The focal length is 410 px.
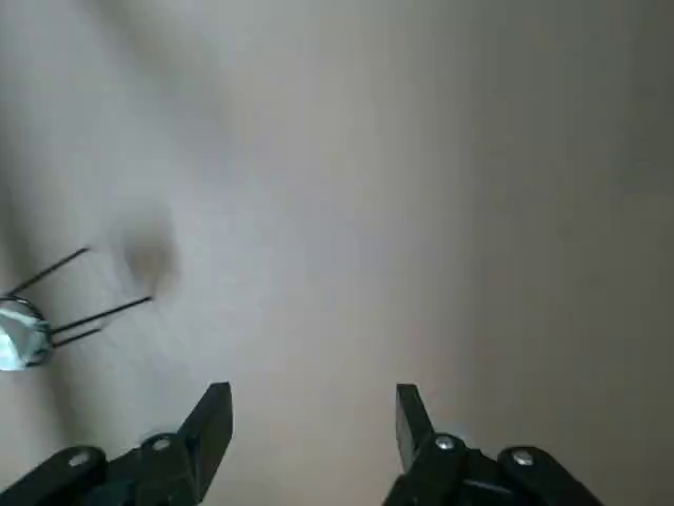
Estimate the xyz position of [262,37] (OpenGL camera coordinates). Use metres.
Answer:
(-0.076, 0.217, -0.405)

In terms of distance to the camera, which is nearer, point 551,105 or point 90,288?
point 551,105

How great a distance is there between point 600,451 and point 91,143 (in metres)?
0.677

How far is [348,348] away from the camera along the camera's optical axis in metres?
0.476

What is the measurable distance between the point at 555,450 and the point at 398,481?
0.463m

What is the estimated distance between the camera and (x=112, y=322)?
1.822 feet

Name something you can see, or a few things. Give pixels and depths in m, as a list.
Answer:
- tripod [24, 335]: 0.412 m

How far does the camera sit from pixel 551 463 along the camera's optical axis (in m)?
0.096

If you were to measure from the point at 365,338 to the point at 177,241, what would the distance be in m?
0.254

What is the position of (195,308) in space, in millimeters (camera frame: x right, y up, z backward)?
(-181, -68, -514)

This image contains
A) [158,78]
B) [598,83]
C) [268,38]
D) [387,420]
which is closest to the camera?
[598,83]

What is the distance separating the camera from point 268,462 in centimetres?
55.4

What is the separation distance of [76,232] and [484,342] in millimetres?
522

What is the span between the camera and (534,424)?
0.444 metres

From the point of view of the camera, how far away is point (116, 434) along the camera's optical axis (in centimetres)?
61.5

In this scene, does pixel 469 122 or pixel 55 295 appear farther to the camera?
pixel 55 295

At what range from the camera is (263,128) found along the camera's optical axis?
0.429 metres

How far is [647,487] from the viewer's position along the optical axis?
1.417ft
